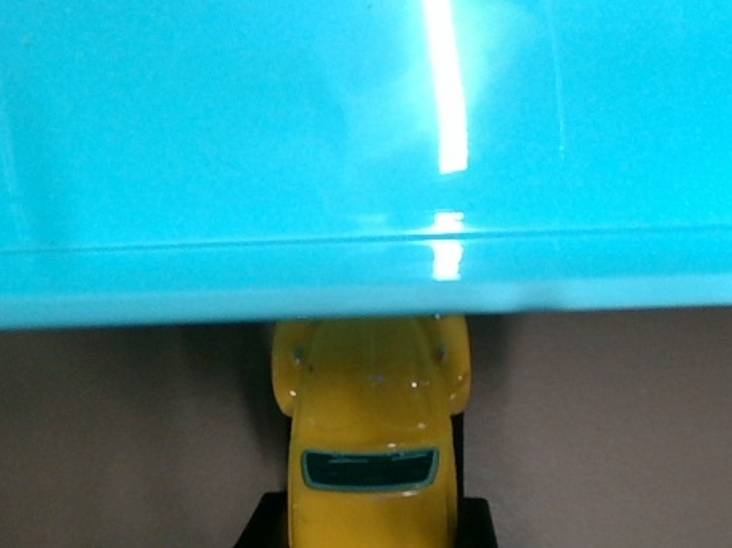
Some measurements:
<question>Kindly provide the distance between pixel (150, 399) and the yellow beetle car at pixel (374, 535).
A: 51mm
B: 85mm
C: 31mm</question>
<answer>B</answer>
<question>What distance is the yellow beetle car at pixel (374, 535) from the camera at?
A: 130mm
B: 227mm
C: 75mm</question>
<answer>A</answer>
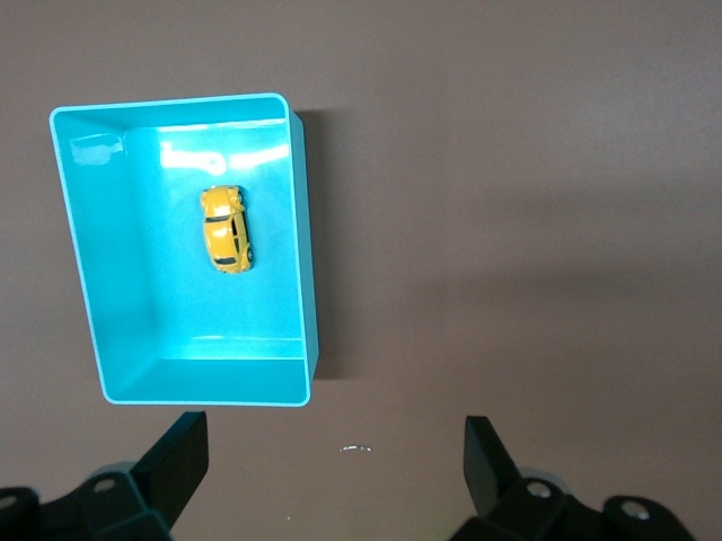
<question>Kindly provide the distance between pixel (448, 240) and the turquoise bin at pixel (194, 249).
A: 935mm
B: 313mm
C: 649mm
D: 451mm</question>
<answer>B</answer>
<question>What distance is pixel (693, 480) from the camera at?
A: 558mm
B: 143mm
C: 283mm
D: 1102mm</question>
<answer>A</answer>
